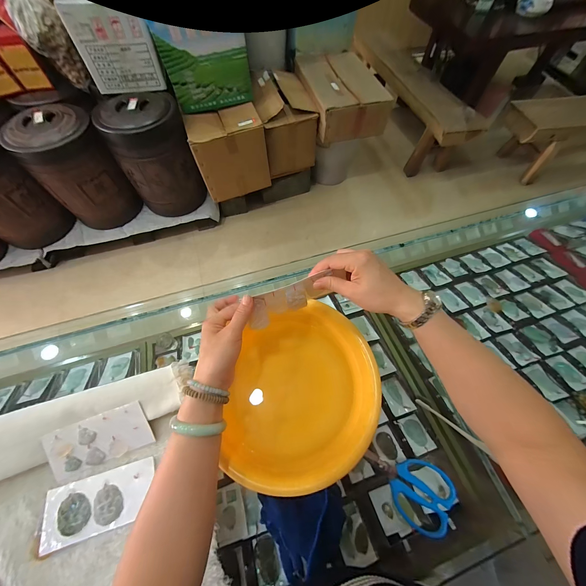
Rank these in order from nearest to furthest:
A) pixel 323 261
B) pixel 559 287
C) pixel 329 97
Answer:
1. pixel 323 261
2. pixel 559 287
3. pixel 329 97

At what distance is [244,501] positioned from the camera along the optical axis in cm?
45.8

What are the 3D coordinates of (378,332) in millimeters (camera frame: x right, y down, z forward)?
(218, 102, 644)

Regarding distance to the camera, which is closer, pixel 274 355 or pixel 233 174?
pixel 274 355

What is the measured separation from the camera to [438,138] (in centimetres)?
159.8

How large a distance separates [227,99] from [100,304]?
4.578 feet

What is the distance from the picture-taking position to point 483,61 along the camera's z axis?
163.4cm

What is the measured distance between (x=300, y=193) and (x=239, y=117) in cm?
69.2

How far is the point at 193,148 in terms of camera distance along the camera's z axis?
1.254 m

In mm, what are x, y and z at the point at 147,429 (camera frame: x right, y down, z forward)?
(-242, 227, 418)

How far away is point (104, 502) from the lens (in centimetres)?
38.3

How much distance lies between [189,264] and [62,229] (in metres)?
0.732

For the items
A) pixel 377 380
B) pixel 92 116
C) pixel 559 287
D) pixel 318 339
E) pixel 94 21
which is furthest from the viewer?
pixel 92 116

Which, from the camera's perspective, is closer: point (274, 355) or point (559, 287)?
point (274, 355)

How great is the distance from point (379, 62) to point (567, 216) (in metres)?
2.030

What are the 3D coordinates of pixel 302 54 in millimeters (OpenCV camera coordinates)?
(55, -1434, 1510)

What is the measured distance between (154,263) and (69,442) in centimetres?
141.8

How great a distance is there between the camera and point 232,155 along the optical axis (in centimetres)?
134.7

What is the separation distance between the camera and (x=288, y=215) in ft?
5.894

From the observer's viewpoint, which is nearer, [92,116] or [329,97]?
[92,116]

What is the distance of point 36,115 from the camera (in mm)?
1153

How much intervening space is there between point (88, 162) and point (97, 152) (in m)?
0.069

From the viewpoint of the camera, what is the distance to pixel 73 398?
409 millimetres
